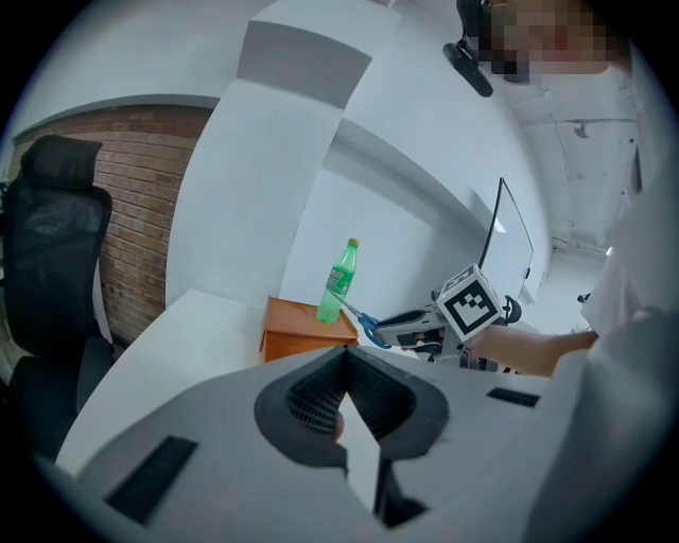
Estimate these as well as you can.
<question>depth of the spot at 407,287
(Unit: inches) Number only.</question>
<answer>36.0</answer>
<question>If you measured straight from the spot at 297,176 to the spot at 407,287 with a ruler, what would you get? (Unit: inches) Number only.</question>
<answer>32.1</answer>
<question>Depth reading at the spot at 343,158? (Unit: inches) Number only.</question>
<answer>24.4</answer>
<question>What's the camera depth reading for the spot at 371,233? (Unit: inches) Number only.</question>
<answer>29.7</answer>
<question>Along the viewing direction, how far away is the spot at 414,155? (Unit: inches) Number only.</question>
<answer>21.5</answer>
<question>Estimate the depth separation of the spot at 444,267 relative to the spot at 285,242. (Unit: inches) Number only.</question>
<answer>19.5</answer>
<question>Let me know the depth of the spot at 297,176. (Unit: inches) Number only.</question>
<answer>17.0</answer>
